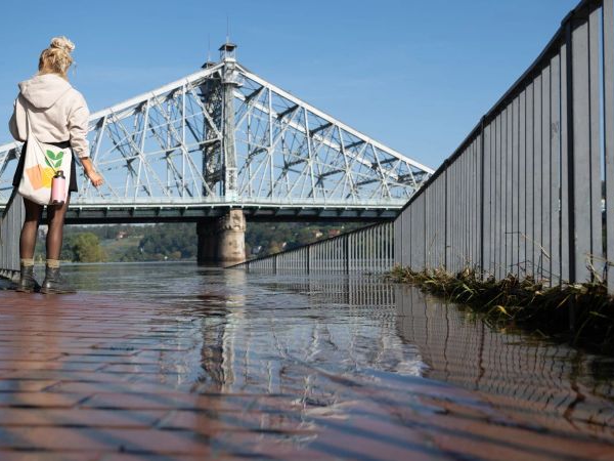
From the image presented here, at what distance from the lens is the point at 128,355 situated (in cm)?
209

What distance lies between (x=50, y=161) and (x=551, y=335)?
3231 mm

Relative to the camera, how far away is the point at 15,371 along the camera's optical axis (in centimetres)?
180

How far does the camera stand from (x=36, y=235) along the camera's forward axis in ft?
17.1

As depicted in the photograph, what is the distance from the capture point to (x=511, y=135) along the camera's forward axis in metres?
4.14

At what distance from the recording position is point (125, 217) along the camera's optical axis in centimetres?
4879

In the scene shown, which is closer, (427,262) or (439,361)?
(439,361)

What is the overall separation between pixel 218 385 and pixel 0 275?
27.5 ft

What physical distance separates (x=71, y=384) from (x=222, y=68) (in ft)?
218

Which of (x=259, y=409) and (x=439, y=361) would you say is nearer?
(x=259, y=409)

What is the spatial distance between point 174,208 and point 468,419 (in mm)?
50505

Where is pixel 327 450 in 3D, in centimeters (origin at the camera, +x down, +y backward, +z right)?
(31, -114, 3)

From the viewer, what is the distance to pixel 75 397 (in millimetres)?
1502

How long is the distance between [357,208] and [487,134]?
163 feet

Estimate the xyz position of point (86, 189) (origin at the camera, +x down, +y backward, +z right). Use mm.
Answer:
(-2770, -54122, -14717)

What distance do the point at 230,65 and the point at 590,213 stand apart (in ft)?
213

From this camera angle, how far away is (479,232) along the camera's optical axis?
498 cm

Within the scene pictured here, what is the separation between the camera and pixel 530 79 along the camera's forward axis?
12.1 ft

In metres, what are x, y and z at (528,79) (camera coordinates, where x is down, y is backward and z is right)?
(-0.71, -3.71, 1.04)

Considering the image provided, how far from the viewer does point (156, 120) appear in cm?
6530

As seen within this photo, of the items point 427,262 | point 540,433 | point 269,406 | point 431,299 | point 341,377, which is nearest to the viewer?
point 540,433

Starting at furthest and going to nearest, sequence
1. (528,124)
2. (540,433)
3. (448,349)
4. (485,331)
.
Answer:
(528,124), (485,331), (448,349), (540,433)

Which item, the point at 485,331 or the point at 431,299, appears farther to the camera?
the point at 431,299
